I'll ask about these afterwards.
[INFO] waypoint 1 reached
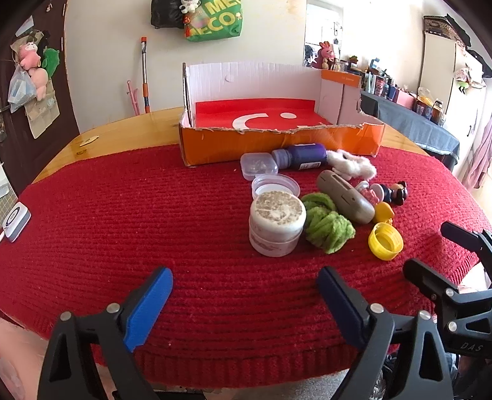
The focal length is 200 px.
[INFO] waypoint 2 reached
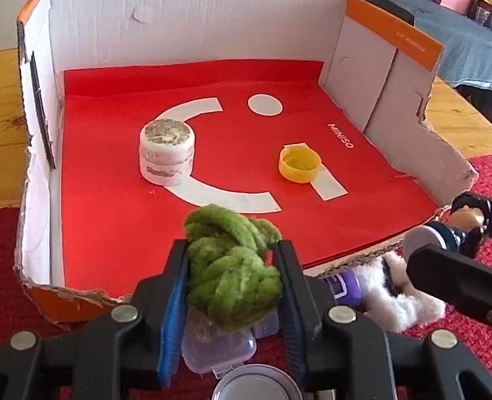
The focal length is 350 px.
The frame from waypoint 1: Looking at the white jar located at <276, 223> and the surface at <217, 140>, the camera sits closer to the white jar located at <276, 223>.
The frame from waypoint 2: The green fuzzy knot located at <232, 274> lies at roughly 0.096 meters from the camera.
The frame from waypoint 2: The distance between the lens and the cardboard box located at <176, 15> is 0.252 meters.
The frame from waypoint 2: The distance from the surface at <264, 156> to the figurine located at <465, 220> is 0.161 meters.
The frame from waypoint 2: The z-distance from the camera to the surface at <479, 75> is 0.921 meters.
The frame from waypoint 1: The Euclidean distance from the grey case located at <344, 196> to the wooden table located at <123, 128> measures 0.460 meters.
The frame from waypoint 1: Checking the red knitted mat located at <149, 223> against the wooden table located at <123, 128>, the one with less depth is the red knitted mat.
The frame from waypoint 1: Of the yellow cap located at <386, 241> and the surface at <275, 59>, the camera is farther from the surface at <275, 59>.
